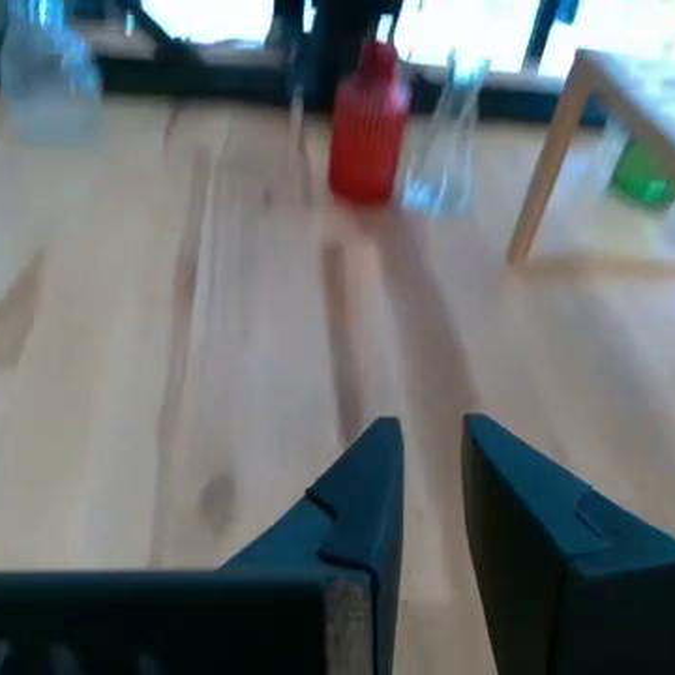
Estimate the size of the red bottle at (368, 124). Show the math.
Physical size ≈ 12.3 cm
Endpoints: (360, 203), (378, 43)
Size in pixels = √((378 - 360)² + (203 - 43)²) = 161 px
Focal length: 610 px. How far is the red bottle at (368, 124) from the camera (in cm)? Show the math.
Depth = focal length × physical size / size in pixels = 610 × 12.3 / 161 = 46.6 cm
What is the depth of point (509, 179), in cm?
58.4
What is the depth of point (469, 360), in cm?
40.2
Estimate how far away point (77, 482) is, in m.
0.303
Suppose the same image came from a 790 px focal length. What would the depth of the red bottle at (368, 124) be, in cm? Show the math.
Depth = focal length × physical size / size in pixels = 790 × 12.3 / 161 = 60.4 cm
